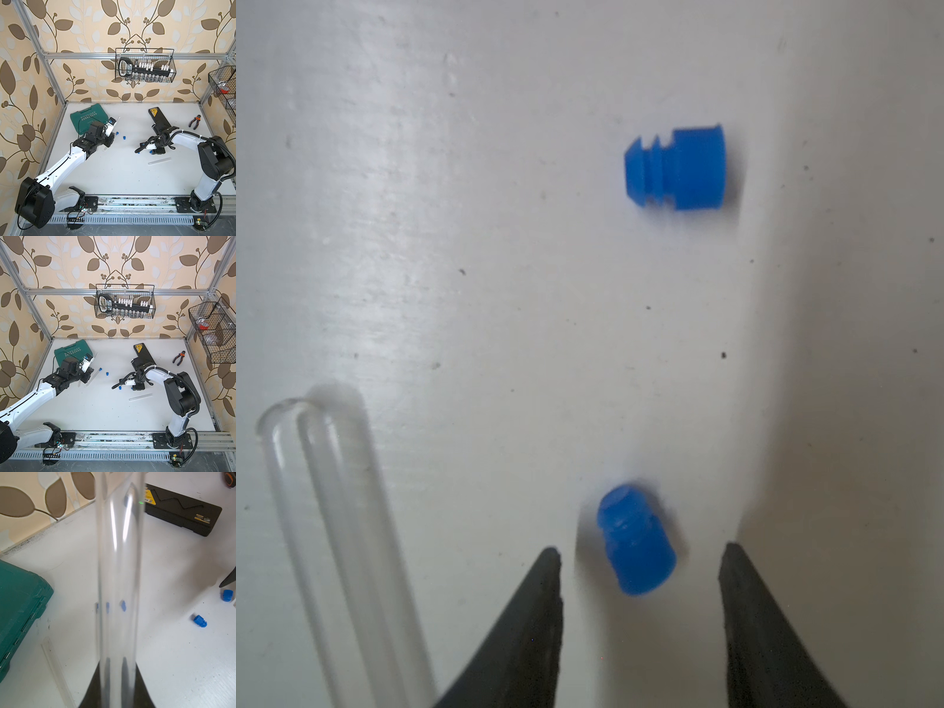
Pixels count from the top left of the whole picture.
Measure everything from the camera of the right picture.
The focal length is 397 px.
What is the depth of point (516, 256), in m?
0.10
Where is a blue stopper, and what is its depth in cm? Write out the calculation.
Position in the image: (635, 543)
Opposite edges: (605, 551), (663, 526)
Apparent size = √((663 - 605)² + (551 - 526)²) = 63 px
Real size ≈ 1.6 cm
Distance from the camera = focal length · real size / apparent size = 397 · 1.6 / 63 = 10.1 cm
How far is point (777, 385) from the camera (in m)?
0.11
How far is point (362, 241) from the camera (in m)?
0.09
